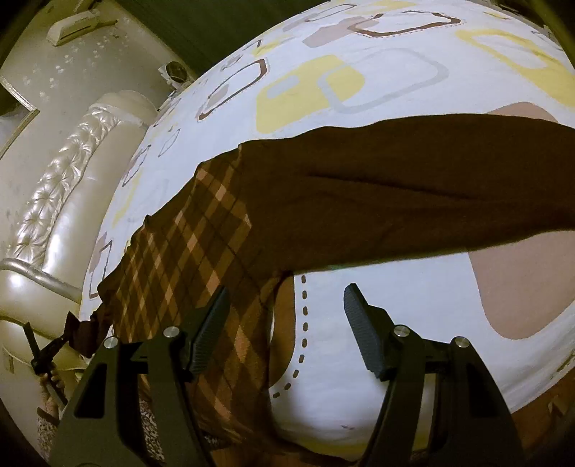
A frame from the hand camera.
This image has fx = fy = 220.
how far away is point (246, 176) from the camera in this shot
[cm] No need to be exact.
24 centimetres.
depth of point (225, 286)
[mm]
193 millimetres.
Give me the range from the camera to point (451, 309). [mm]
95 millimetres.
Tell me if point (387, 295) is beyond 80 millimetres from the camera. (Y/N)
Y.
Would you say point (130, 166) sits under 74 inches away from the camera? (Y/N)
Y.
